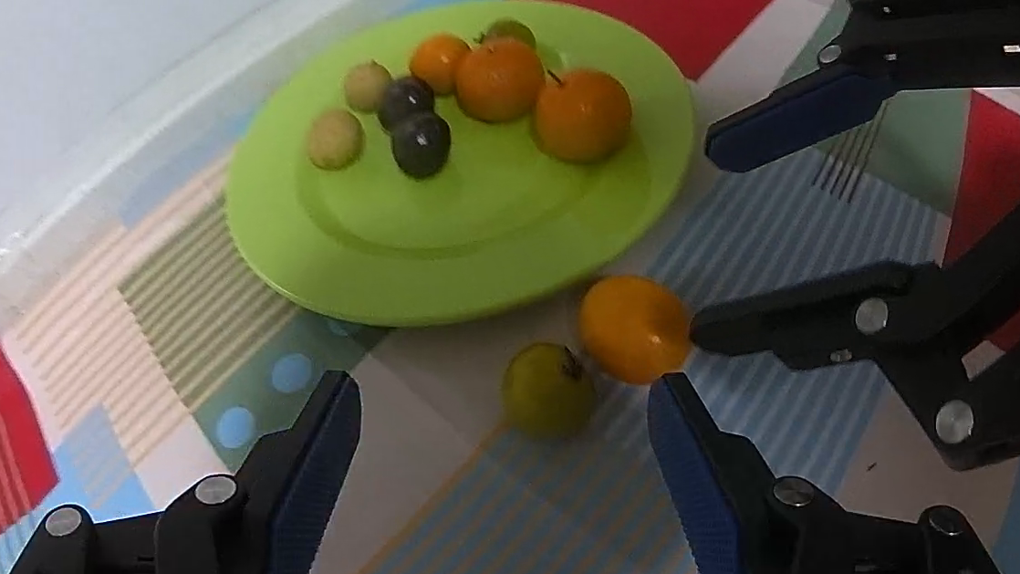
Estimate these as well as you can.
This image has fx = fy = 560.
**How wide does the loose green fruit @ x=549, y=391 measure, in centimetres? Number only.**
2.9

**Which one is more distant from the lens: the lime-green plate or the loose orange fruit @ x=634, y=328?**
lime-green plate

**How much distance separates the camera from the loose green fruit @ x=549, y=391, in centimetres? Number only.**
15.6

